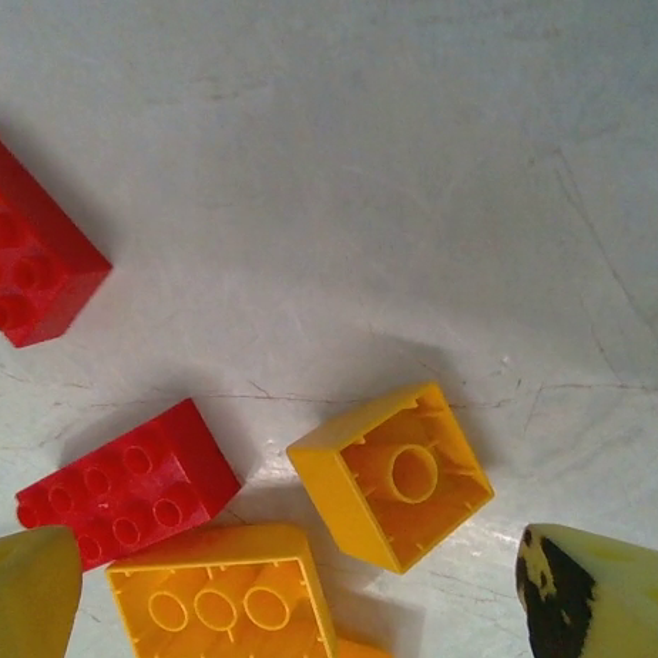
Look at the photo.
If the items were numbered upward starting from the bottom of the picture, which of the red lego located at (7, 245) or the orange lego located at (390, 473) gets the larger number?
[a] the red lego [b] the orange lego
[a] the red lego
On a mirror-reversed display of this view, which side of the red lego located at (7, 245) would the orange lego located at (390, 473) show up on, right or left?
[a] right [b] left
[b] left
Zoomed in at the bottom of this image and scrolling up, which of the orange lego located at (390, 473) or the red lego located at (7, 245) comes into view first?
[a] the orange lego [b] the red lego
[a] the orange lego
If this photo were cropped to just its right half, would most of the red lego located at (7, 245) survive the crop?
[a] no [b] yes
[a] no
